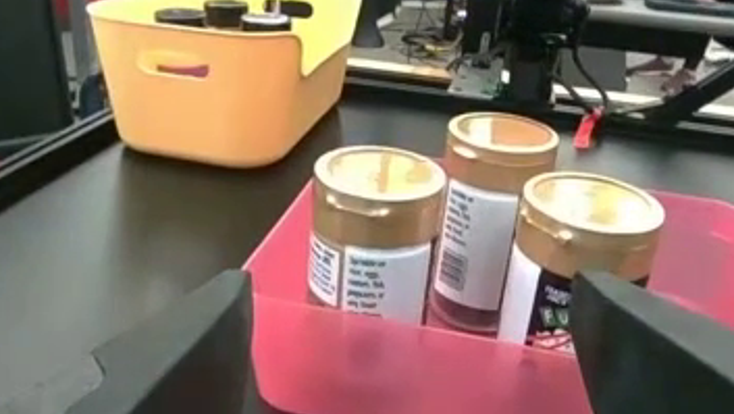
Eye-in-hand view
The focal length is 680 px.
Between pixel column 537, row 412 and pixel column 113, row 400, which is at greater depth? pixel column 537, row 412
Need the closer of pixel column 712, row 335 and pixel column 117, row 215 to the camera. pixel column 712, row 335
How much further from the camera does pixel column 48, row 150 appear to be than pixel column 46, row 346 in centimetres? Digits only. 18.4
What depth does the camera see pixel column 473, row 32 at in centimetres? Digits only. 83.6
Distance between pixel column 537, row 412 and pixel column 48, row 150 please
I need it in centimetres. Digits only. 43.3
